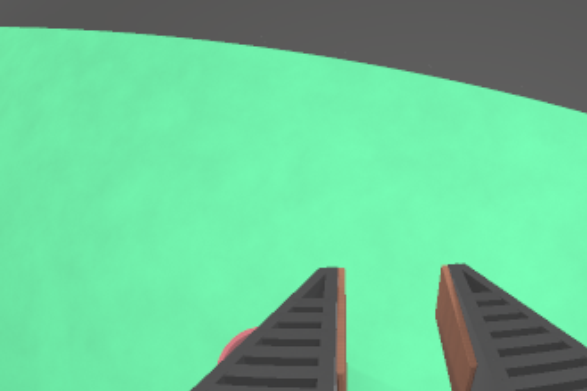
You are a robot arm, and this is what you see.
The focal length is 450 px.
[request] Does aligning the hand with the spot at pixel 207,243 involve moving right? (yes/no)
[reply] no
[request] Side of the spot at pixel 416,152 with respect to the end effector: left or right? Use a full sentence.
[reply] In this image, the spot at pixel 416,152 sits on the gripper's right.
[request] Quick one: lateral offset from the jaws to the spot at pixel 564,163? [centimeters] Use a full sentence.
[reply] In the left-right direction, the spot at pixel 564,163 is displaced from the claw by 19.3 centimeters to the right.
